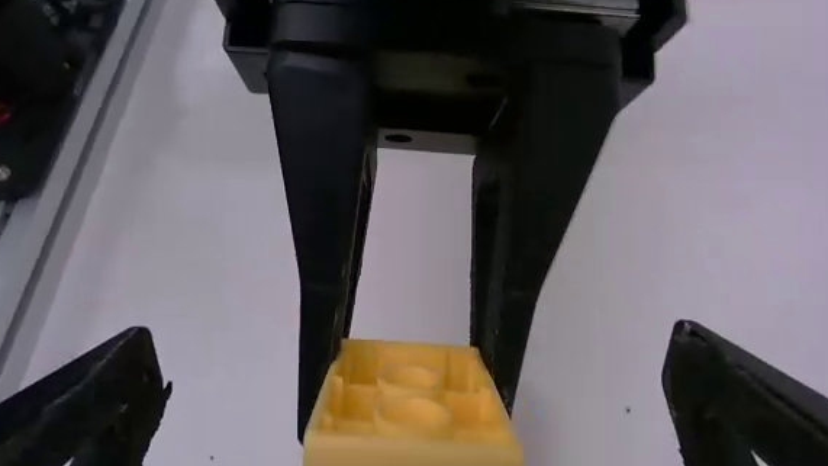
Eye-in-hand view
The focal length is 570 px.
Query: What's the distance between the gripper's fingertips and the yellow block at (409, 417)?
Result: The distance from the fingertips to the yellow block at (409, 417) is 9 mm.
